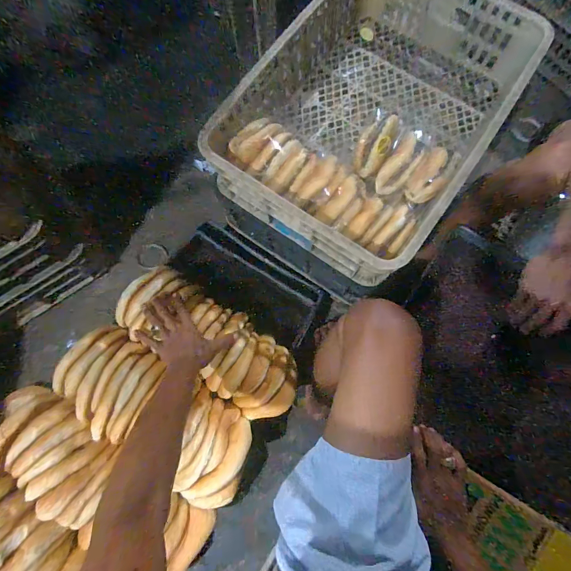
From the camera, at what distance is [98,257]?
980mm

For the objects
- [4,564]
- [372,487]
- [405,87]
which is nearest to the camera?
[372,487]

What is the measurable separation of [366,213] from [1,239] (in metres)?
0.750

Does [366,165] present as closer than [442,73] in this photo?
Yes

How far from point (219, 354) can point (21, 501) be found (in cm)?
43.0

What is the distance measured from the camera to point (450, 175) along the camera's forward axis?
0.589 meters

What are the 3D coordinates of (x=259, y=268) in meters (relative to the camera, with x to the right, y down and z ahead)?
(-0.065, -0.043, 0.879)

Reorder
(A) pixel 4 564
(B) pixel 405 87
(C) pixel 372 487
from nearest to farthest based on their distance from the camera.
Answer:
(C) pixel 372 487 → (A) pixel 4 564 → (B) pixel 405 87

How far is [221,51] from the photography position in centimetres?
74.6

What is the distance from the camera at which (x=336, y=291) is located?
80.3 cm

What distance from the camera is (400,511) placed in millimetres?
388

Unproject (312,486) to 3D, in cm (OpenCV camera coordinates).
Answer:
(3.4, 24.9, 41.9)

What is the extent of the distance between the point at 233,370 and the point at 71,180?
638mm

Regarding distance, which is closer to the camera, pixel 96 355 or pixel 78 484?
pixel 78 484

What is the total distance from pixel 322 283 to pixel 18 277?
743 mm

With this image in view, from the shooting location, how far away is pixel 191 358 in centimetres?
61.8

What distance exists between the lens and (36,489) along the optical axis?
614mm

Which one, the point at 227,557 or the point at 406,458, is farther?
the point at 227,557

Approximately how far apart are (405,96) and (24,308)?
1081 mm

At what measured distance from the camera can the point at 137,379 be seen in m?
0.680

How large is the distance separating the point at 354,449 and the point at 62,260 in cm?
89.0

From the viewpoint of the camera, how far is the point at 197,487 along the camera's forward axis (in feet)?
2.047

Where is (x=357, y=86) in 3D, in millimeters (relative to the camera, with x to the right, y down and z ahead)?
(165, -453, 777)
